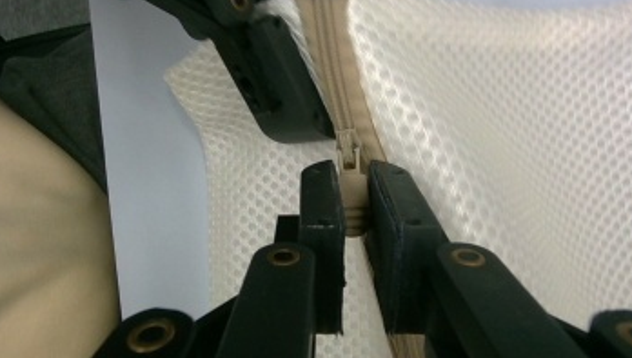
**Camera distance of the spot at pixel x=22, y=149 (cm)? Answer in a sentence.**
The camera is separated from the spot at pixel x=22, y=149 by 21.6 cm.

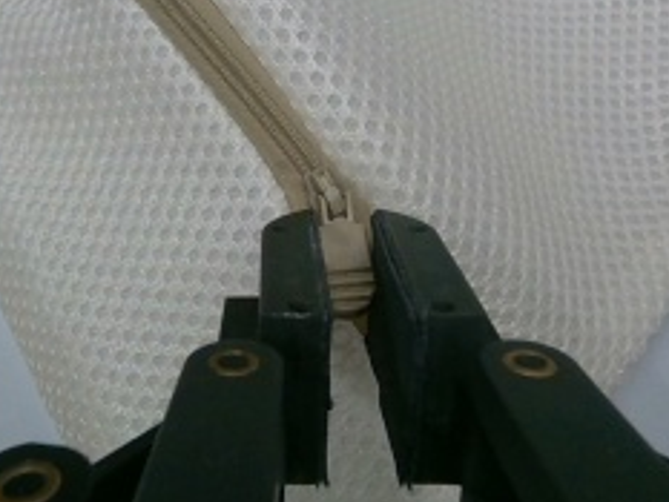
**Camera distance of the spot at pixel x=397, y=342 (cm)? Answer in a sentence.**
The camera is separated from the spot at pixel x=397, y=342 by 8.0 cm.

